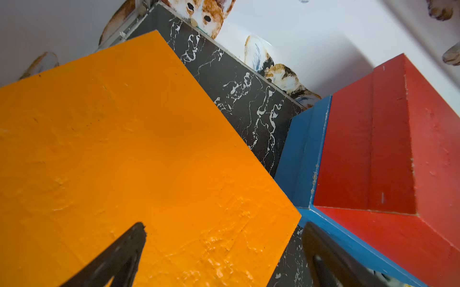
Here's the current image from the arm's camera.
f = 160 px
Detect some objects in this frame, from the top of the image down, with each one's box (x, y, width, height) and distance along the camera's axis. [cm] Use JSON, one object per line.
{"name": "orange box", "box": [0, 32, 300, 255], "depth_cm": 16.5}
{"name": "red and blue box", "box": [275, 55, 185, 232], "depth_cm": 20.7}

